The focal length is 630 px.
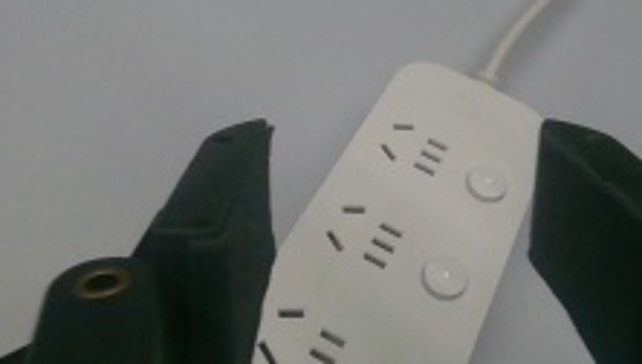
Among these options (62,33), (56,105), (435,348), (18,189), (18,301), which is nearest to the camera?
(435,348)

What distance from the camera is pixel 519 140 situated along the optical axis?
0.24m

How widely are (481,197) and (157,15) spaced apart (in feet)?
0.57

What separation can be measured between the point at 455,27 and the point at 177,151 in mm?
157

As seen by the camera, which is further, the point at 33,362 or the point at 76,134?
the point at 76,134

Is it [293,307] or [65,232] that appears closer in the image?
[293,307]

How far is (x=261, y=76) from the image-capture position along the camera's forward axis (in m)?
0.28

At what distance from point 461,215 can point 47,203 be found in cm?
15.0

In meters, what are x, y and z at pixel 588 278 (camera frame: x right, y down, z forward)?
(0.036, 0.013, 0.085)

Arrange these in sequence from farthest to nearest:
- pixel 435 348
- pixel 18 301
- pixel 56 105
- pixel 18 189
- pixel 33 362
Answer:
pixel 56 105, pixel 18 189, pixel 18 301, pixel 435 348, pixel 33 362

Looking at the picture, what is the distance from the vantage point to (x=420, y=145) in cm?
23.2

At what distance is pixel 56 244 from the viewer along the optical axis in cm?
22.6

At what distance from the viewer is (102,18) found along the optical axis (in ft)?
0.95

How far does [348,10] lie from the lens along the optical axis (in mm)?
316

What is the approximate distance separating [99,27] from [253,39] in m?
0.07

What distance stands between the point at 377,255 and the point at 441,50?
14.2 cm

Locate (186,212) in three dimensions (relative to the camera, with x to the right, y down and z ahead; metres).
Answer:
(-0.016, 0.003, 0.076)

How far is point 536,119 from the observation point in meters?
0.25

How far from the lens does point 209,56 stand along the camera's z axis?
28.5cm

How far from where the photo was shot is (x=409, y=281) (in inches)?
7.93

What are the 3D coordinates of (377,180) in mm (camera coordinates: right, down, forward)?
(20, -1, 221)

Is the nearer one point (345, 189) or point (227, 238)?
point (227, 238)

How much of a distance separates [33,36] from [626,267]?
0.888 ft
